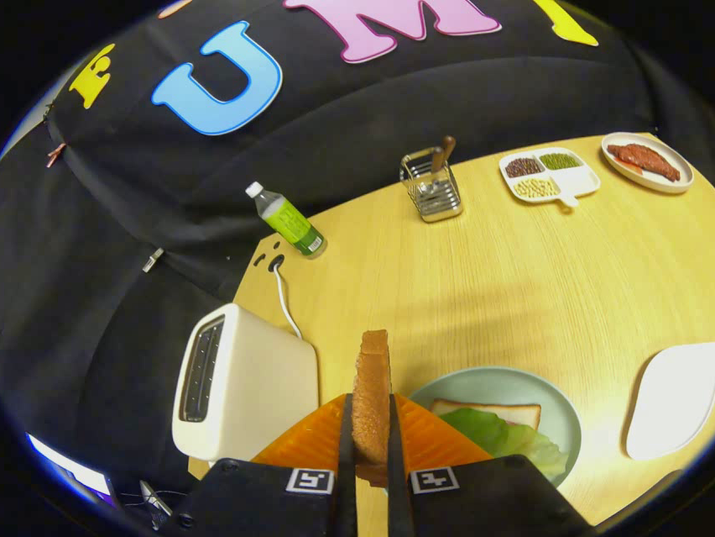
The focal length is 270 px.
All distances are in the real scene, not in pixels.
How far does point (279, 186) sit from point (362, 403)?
2.276 ft

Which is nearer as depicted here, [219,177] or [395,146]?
[395,146]

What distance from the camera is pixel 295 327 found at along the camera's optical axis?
0.453 meters

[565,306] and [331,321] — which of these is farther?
[331,321]

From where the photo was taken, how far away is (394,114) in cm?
49.5

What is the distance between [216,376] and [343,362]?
0.183 m

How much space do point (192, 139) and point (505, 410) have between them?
86.9 cm

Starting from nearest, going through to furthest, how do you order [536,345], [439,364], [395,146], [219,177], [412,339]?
[536,345]
[439,364]
[412,339]
[395,146]
[219,177]

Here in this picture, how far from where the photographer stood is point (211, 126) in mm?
523

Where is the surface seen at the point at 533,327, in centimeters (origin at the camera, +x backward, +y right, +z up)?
(-25.2, 19.3, -7.2)

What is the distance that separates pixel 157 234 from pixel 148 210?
0.111m

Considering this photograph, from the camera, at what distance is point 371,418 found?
10.1 centimetres

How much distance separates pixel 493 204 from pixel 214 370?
1.562 ft

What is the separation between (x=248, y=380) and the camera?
0.244 m

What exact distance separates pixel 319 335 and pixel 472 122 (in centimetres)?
57.7

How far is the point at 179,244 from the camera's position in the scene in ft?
2.769

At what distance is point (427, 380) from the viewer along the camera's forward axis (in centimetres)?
28.1

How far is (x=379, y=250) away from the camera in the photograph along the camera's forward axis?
0.483 m

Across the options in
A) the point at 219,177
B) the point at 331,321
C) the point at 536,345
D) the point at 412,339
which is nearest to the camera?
the point at 536,345

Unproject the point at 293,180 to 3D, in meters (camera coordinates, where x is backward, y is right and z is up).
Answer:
(-0.668, -0.167, 0.262)

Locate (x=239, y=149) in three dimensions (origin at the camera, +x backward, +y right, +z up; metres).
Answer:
(-0.589, -0.299, 0.347)

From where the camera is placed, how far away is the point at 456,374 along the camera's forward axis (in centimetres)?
24.5

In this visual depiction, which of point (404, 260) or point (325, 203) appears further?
point (325, 203)
